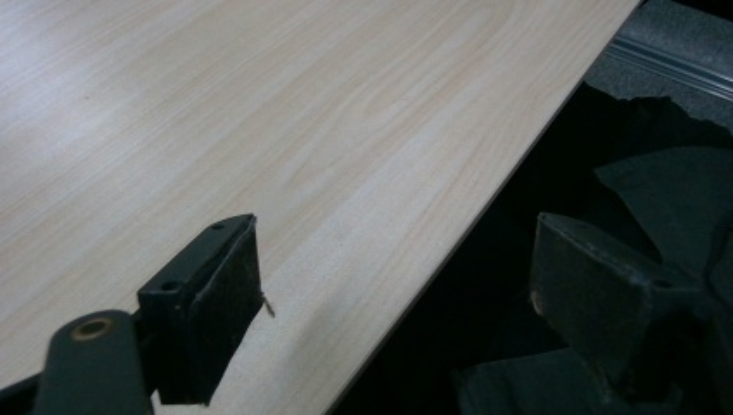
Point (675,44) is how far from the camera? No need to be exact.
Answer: I'd estimate 0.96 m.
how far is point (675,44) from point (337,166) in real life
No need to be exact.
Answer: Estimated: 1.20 m.
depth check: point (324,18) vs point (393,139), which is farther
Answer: Point (324,18) sits farther back.
